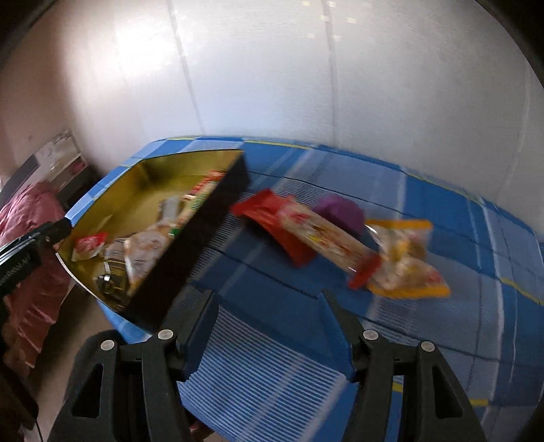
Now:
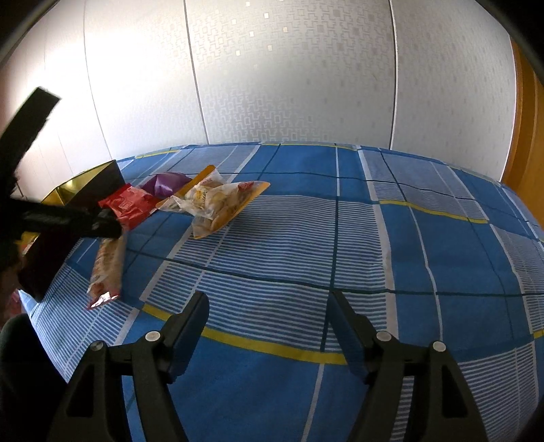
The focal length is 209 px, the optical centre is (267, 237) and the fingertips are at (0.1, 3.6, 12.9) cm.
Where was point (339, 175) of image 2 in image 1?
[477, 240]
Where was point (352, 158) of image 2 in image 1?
[481, 217]
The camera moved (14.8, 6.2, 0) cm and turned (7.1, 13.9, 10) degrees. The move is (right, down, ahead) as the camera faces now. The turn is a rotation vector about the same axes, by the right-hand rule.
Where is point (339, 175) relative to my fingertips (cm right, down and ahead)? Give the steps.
Match in image 1: (477, 240)
Lens distortion: too large to triangulate
Depth: about 24.1 cm
Right of the camera: about 8.9 cm
Down from the camera: about -7.7 cm
From the fingertips = (right, down, depth) - fingertips = (8.9, -7.7, 24.1) - (0.1, 3.6, 12.9) = (8.8, -11.3, 11.2) cm
If I closed now, would that point be between the fingertips? no
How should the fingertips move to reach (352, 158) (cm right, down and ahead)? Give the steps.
Match in image 1: (481, 217)
Lens distortion: too large to triangulate
Depth: about 27.8 cm
Right of the camera: about 12.7 cm
Down from the camera: about -11.9 cm
From the fingertips = (right, down, depth) - fingertips = (12.7, -11.9, 27.8) - (0.1, 3.6, 12.9) = (12.6, -15.5, 14.9) cm
If I closed now, would that point be between the fingertips? no
